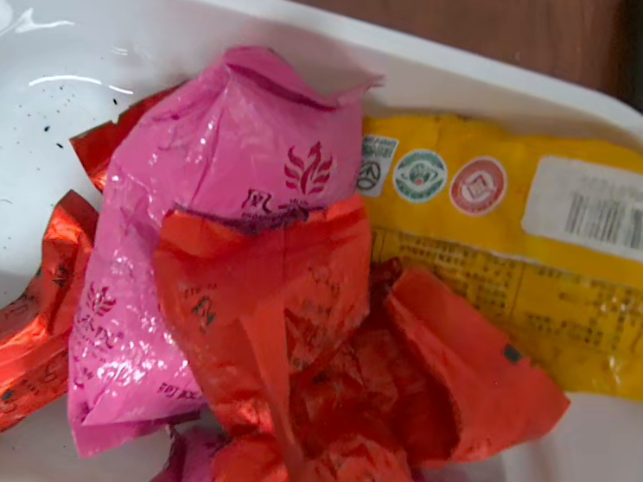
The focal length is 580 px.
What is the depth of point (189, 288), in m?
0.142
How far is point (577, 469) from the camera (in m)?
0.190
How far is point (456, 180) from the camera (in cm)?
16.2
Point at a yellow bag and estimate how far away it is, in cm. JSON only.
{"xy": [573, 234], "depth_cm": 14.6}
